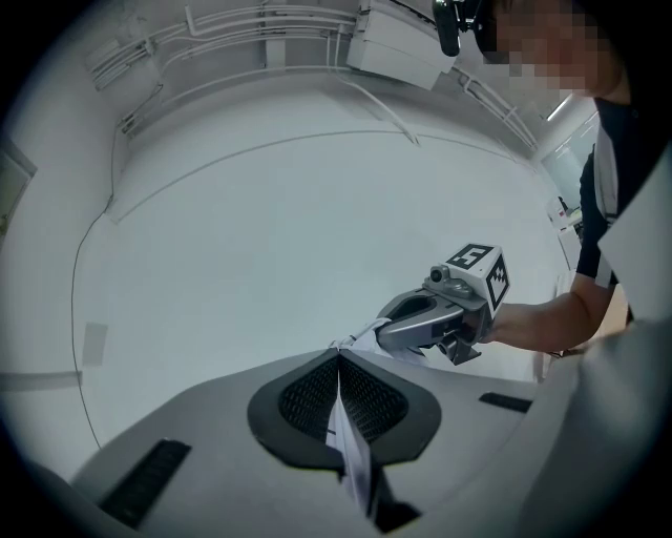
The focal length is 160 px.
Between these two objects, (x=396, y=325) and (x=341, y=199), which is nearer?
(x=396, y=325)

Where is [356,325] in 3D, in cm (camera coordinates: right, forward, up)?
(4.9, 40.1, -14.8)

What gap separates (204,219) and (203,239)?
0.262 ft

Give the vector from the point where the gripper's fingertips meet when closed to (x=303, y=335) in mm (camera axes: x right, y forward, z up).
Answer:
(-93, 267, -115)

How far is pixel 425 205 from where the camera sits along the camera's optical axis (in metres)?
0.562

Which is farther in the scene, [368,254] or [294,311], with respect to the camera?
[368,254]

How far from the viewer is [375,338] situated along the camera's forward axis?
0.552ft

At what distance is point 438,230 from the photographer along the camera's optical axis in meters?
0.533

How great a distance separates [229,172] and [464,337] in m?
0.819

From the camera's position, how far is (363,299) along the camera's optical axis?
1.386 feet

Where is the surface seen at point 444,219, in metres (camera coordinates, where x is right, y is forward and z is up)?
(0.433, 0.557, 0.203)

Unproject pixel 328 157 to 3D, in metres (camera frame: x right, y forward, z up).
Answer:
(-0.040, 0.572, 0.461)

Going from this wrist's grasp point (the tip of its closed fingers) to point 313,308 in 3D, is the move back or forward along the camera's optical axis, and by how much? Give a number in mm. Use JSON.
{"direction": "forward", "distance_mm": 290}

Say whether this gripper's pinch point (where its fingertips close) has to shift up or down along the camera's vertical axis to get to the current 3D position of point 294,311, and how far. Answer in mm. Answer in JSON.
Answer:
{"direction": "down", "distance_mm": 56}

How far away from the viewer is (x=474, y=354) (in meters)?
0.175

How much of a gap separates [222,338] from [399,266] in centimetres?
54.4

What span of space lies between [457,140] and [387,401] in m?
1.611

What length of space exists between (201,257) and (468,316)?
2.048ft

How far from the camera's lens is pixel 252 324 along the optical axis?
0.368 metres

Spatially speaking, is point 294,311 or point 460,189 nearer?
point 294,311

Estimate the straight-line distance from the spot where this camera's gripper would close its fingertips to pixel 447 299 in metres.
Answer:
0.143

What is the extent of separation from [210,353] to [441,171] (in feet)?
3.905

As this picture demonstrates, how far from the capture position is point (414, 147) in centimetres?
68.9

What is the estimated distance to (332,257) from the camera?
447 mm

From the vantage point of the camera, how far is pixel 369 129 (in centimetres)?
68.3

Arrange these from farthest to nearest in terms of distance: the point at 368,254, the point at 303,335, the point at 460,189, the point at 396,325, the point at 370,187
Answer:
the point at 460,189
the point at 370,187
the point at 368,254
the point at 303,335
the point at 396,325

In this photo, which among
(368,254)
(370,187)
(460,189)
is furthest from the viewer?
(460,189)
